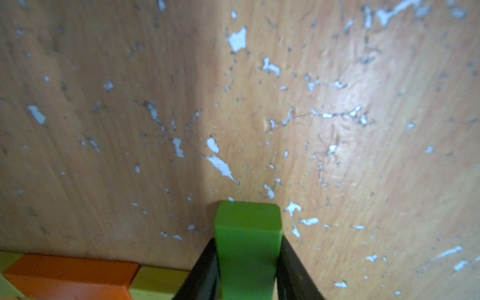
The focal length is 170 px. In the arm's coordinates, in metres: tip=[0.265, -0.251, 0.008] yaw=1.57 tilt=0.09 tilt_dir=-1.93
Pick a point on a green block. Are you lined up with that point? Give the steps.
Green block: at (248, 234)
Where the gripper would land: (245, 247)
Gap right in the image ≈ 0.003 m
Gap up in the image ≈ 0.026 m
Image right, in the arm's axes = (cos(yaw), sin(yaw)) = (cos(1.57), sin(1.57)) = (0.001, 1.000)
Image up, in the arm's axes = (-sin(yaw), cos(yaw)) = (-1.000, 0.001)
Move = gap right × image right + gap up × image up = 0.003 × (0.001, 1.000) + 0.026 × (-1.000, 0.001) = (-0.026, 0.003) m
Goal = tip + move = (0.265, -0.251) + (-0.026, 0.003) = (0.239, -0.248) m
Length of the move = √((-0.026)² + 0.003²) = 0.026 m
Lined up (within 0.02 m)? 0.026 ≥ 0.02, so no
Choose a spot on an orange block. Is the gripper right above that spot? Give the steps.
Orange block: at (70, 272)
Where the gripper would land: (245, 247)
Gap right in the image ≈ -0.110 m
Gap up in the image ≈ -0.023 m
Image right, in the arm's axes = (cos(yaw), sin(yaw)) = (cos(1.57), sin(1.57)) = (0.001, 1.000)
Image up, in the arm's axes = (-sin(yaw), cos(yaw)) = (-1.000, 0.001)
Move = gap right × image right + gap up × image up = -0.110 × (0.001, 1.000) + (-0.023) × (-1.000, 0.001) = (0.023, -0.110) m
Goal = tip + move = (0.265, -0.251) + (0.023, -0.110) = (0.288, -0.361) m
Length of the move = √(0.023² + (-0.110)²) = 0.112 m
Lined up (within 0.02 m)? 0.112 ≥ 0.02, so no
